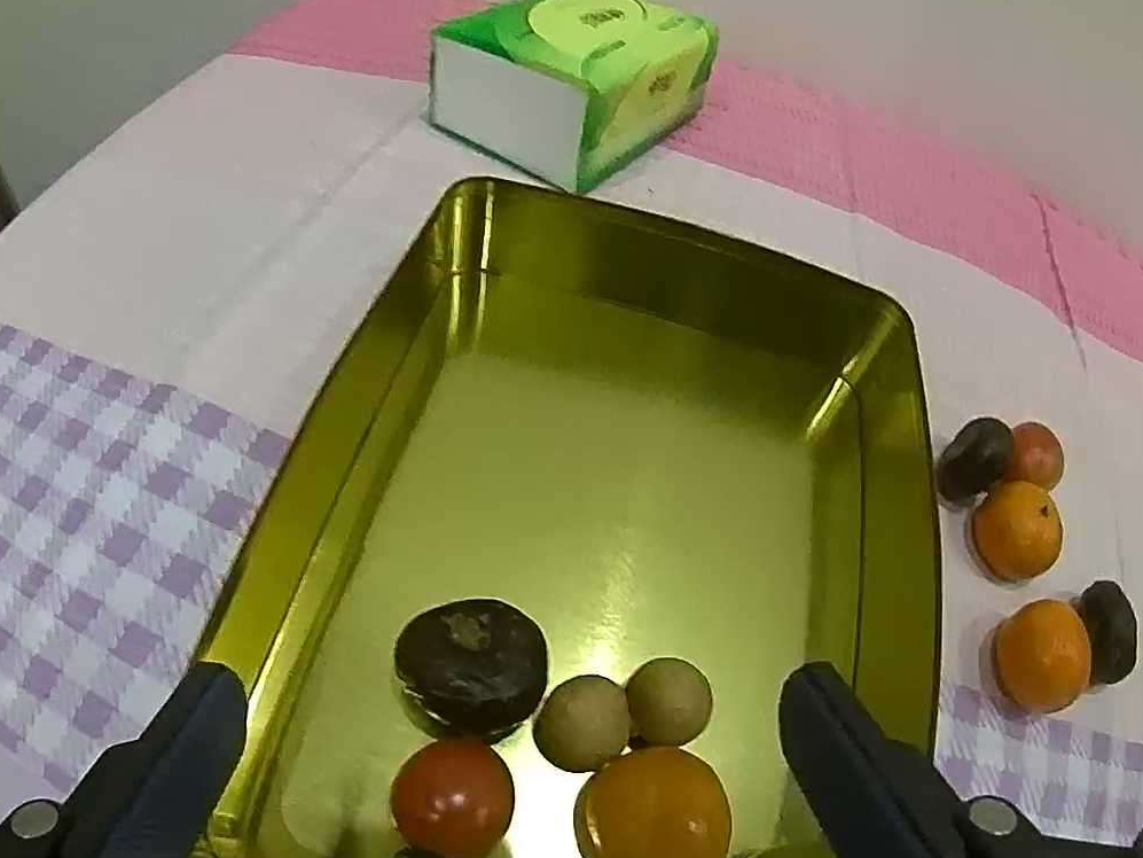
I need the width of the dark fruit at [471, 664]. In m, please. Around 0.038 metres.
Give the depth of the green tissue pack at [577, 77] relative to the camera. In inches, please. Around 10.5 inches.
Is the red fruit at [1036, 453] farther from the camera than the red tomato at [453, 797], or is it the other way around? The red fruit.
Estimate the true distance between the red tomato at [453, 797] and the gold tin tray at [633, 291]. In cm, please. Around 19.3 centimetres.
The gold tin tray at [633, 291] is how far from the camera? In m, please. Around 0.264 metres.
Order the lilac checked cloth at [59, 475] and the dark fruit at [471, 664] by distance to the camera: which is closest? The dark fruit.
